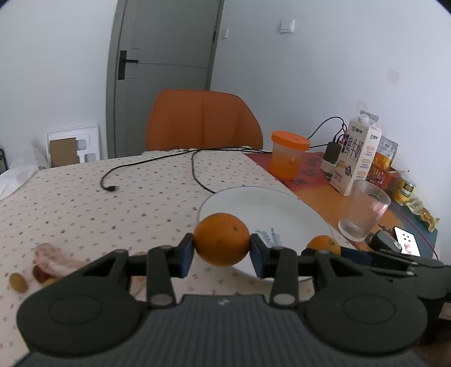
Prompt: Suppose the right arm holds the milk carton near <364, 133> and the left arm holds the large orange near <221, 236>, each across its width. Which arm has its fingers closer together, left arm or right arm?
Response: Left arm

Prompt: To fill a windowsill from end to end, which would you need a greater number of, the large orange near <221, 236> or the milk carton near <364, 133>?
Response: The large orange

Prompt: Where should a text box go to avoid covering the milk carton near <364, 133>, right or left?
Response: Left

